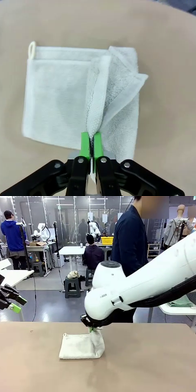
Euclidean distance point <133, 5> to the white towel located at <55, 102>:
24.3 centimeters
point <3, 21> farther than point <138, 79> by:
9.5 centimeters
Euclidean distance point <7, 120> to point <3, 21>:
24.0 centimeters
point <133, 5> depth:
24.4 centimeters
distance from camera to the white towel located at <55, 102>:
27.3 centimeters
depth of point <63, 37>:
26.2 centimeters
